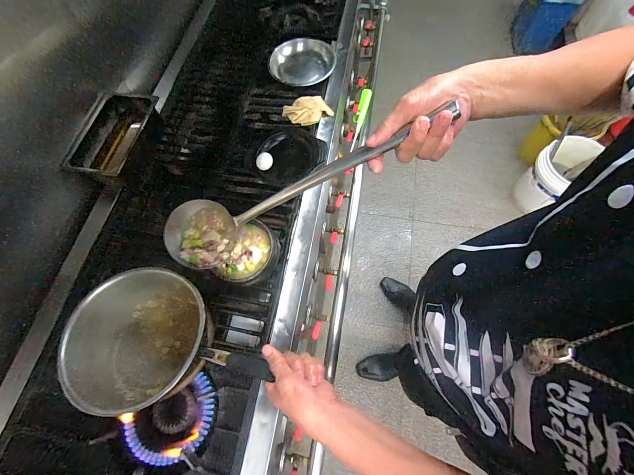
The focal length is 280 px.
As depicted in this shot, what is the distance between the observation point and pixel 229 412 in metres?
0.597

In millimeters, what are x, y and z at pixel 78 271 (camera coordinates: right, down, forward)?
(-688, 98, 818)

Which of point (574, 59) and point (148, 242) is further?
point (148, 242)

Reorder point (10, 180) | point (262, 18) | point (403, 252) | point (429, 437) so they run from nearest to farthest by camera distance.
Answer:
1. point (10, 180)
2. point (262, 18)
3. point (429, 437)
4. point (403, 252)

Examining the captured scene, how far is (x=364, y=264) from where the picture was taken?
1462 millimetres

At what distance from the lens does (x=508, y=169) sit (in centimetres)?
157.4

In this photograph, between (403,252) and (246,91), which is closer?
(246,91)

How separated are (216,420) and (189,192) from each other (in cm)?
66.5

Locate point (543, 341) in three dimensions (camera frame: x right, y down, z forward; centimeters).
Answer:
(18.9, 8.7, 23.7)

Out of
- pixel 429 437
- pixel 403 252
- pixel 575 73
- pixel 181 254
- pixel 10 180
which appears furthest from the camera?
pixel 403 252

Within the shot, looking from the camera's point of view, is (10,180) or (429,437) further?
(429,437)

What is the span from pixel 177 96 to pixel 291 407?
890 millimetres

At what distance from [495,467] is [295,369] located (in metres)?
0.354

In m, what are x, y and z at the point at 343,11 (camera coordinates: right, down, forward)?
(0.103, -0.876, 1.101)

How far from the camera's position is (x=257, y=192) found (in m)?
0.778

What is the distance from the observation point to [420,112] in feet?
1.128

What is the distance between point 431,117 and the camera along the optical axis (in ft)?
1.132

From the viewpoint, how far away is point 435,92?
0.337m

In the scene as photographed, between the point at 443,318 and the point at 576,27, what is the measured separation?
8.417ft

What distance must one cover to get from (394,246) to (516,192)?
2.380 feet

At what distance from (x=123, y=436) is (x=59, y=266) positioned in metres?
0.509

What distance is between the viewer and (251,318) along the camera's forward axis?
65.1 cm

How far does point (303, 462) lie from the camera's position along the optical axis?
0.589 meters
